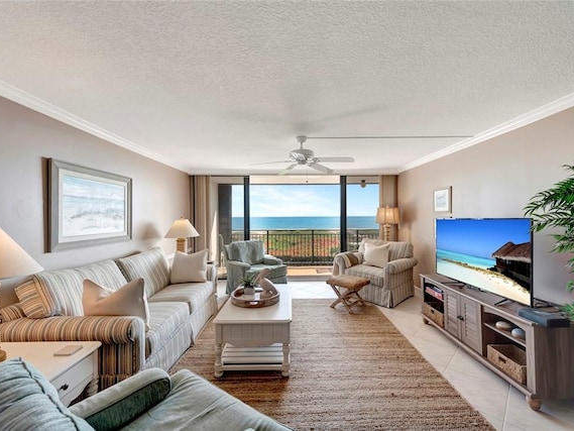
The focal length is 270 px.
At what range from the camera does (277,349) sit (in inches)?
105

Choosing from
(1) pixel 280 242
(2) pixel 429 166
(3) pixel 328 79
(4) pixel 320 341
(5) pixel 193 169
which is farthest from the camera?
(1) pixel 280 242

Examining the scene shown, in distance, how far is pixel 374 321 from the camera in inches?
137

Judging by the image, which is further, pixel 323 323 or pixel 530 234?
pixel 323 323

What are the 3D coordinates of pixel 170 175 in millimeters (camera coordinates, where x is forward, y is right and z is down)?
(4766, -2058, -717)

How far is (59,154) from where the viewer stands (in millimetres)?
2481

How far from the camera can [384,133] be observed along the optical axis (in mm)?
3040

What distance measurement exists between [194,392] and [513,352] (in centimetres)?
267

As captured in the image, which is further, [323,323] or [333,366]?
[323,323]

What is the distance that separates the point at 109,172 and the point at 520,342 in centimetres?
433

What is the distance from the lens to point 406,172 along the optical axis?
5.20 metres

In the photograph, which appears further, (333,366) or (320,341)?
(320,341)

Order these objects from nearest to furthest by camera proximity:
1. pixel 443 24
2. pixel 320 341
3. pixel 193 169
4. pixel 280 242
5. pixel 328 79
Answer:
pixel 443 24
pixel 328 79
pixel 320 341
pixel 193 169
pixel 280 242

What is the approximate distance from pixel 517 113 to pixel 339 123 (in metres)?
1.64

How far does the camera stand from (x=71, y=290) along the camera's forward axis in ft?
7.28

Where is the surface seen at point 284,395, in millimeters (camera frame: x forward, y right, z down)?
(2102, -13, 1424)

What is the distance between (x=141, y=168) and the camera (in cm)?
384

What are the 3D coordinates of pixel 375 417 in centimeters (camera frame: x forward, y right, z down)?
(186, 63, 143)

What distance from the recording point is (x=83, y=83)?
191cm

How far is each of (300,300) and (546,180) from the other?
341 centimetres

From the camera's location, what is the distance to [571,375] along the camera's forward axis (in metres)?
1.87

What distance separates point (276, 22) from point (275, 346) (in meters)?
2.72

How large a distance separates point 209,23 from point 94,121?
2.08m
